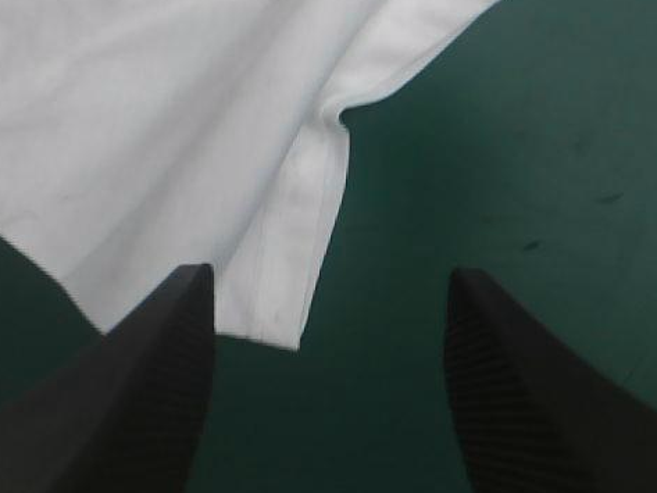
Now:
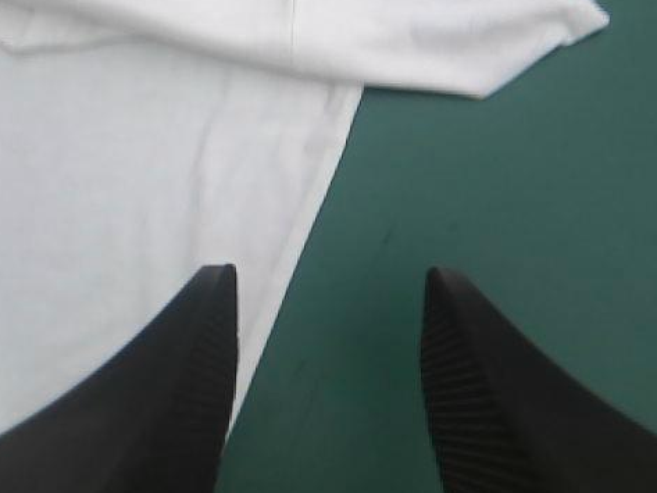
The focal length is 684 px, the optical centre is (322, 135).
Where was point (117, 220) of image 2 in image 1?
out of view
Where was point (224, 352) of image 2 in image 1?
on the gripper
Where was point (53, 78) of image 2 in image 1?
out of view
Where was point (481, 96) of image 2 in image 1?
out of view
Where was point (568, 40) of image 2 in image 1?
out of view
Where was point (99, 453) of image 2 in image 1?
on the gripper
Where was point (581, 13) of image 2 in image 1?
out of view
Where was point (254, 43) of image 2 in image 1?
out of view
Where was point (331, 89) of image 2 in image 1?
out of view
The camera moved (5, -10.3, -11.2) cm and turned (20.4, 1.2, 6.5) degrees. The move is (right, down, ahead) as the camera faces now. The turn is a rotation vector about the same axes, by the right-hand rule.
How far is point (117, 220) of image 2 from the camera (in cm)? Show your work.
Match in image 1: out of view, so can't triangulate
Depth ≈ 39.3 cm
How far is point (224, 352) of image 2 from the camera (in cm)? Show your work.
Match in image 1: it moves with the camera, so can't triangulate
Depth ≈ 10.7 cm
